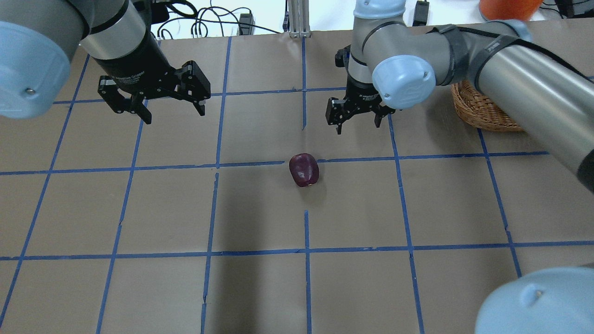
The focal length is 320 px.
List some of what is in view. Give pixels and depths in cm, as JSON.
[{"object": "dark red apple", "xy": [303, 167], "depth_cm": 80.2}, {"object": "aluminium frame post", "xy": [299, 18], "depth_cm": 99.5}, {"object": "black power adapter", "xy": [420, 17], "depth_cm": 115.3}]
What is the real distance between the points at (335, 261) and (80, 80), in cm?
97.7
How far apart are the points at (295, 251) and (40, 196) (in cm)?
71.6
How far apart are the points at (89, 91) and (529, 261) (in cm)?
131.7
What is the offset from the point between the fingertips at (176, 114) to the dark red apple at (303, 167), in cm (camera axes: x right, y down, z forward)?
22.0, 9.1, 25.4
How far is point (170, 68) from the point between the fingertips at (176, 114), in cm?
11.3
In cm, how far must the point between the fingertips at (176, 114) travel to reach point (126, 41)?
18.9
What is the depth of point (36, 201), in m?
0.878
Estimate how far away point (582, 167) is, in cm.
30.9
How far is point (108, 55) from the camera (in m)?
0.372
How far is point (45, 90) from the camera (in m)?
0.255
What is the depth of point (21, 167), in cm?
92.8
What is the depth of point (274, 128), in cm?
93.6
